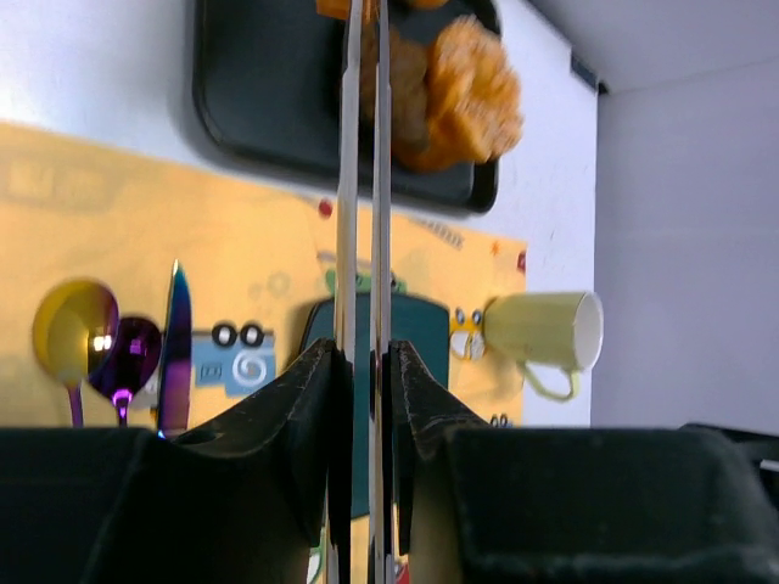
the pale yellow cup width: 12.1 cm
